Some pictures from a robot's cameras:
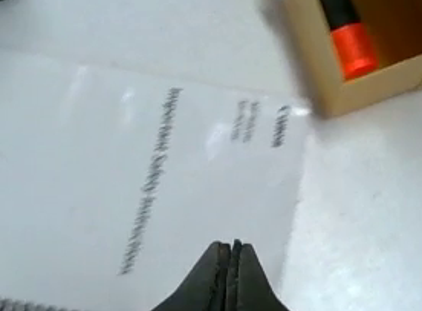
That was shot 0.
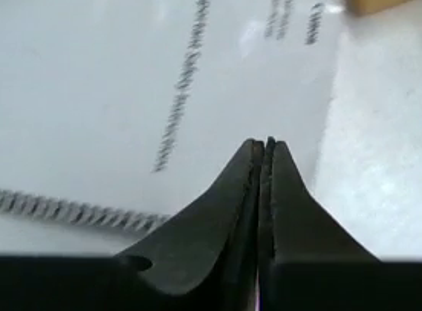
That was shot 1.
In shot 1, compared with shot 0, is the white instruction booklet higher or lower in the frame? higher
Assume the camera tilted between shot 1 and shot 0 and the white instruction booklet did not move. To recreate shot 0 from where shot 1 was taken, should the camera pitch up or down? up
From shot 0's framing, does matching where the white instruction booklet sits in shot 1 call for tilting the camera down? yes
